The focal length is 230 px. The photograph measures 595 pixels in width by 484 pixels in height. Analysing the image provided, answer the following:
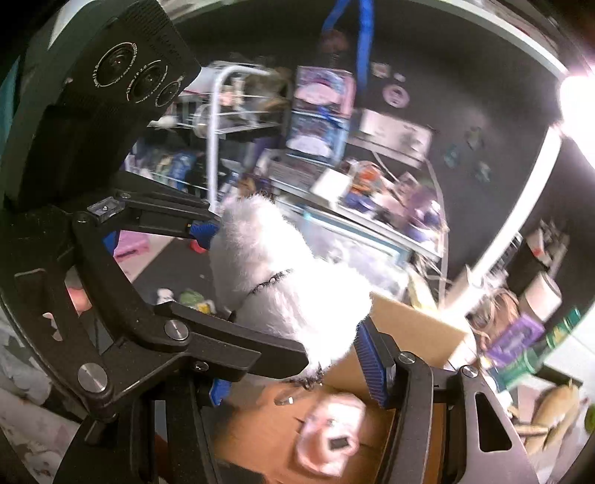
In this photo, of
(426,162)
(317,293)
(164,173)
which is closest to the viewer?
(317,293)

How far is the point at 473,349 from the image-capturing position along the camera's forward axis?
0.337 m

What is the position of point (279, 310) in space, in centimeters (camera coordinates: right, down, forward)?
(-0.6, 1.9, 7.5)

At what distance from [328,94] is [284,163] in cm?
15.0

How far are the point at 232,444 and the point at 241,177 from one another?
0.467 metres

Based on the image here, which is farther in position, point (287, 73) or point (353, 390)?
point (287, 73)

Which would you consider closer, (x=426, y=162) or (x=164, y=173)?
(x=426, y=162)

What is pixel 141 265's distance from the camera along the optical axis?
40.1 cm

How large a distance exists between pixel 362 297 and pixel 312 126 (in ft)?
1.162

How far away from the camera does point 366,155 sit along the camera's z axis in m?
0.473

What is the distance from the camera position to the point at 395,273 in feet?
1.135

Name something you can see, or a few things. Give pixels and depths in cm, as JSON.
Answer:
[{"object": "open cardboard box", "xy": [412, 328], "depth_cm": 19.6}]

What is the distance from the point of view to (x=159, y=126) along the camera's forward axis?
0.315 m

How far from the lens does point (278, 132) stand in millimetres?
506

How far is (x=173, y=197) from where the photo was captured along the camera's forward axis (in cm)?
12.5

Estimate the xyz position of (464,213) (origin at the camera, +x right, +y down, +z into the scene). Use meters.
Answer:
(0.379, -0.092, 0.411)

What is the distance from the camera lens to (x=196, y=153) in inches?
17.08

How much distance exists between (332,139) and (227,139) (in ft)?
1.232
